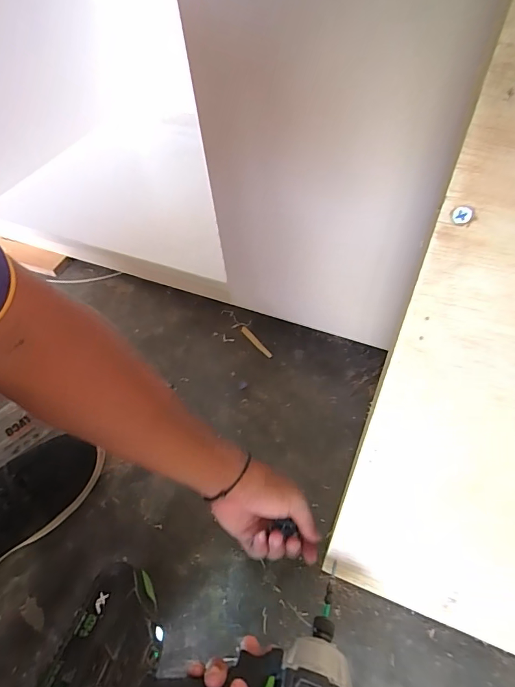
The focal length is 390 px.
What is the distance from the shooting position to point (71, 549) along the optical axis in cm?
46.2

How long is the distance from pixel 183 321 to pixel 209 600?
1.353ft

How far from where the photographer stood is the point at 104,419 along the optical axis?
289 millimetres

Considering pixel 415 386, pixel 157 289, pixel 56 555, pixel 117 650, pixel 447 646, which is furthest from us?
pixel 157 289

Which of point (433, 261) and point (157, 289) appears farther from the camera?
point (157, 289)

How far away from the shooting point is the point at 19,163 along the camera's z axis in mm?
875

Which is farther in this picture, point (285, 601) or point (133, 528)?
point (133, 528)

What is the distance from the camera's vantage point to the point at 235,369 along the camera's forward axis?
600mm

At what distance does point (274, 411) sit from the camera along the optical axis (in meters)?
0.553

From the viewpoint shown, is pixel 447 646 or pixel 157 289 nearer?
pixel 447 646

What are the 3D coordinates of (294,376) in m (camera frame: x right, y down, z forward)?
(0.056, 0.050, 0.592)

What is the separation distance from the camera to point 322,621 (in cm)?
34.6

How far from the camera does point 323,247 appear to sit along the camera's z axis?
50.2 centimetres

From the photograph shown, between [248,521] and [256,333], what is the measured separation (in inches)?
12.56

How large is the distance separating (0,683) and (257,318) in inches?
20.71

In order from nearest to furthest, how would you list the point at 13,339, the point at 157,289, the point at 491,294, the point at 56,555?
the point at 491,294 → the point at 13,339 → the point at 56,555 → the point at 157,289

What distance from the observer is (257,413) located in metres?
0.554

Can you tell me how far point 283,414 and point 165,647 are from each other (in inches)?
11.40

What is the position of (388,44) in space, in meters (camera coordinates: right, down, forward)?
(0.097, -0.221, 0.289)

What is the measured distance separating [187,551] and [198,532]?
0.023 m

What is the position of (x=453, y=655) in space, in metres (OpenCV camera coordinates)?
(0.191, 0.304, 0.381)

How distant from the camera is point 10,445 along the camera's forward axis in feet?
1.836

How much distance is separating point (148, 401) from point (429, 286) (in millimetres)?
216
